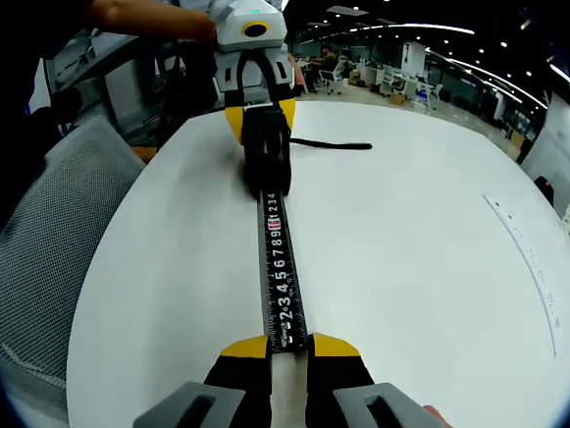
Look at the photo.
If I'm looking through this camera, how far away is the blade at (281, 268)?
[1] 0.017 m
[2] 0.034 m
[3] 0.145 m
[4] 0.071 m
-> [3] 0.145 m
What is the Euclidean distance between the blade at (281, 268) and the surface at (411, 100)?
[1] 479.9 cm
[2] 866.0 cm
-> [1] 479.9 cm
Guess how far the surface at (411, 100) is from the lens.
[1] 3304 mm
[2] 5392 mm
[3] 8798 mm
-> [1] 3304 mm
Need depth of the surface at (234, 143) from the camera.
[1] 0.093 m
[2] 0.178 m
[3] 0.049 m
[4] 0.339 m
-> [4] 0.339 m
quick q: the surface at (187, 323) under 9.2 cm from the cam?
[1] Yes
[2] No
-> [2] No
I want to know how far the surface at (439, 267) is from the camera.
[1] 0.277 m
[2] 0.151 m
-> [2] 0.151 m
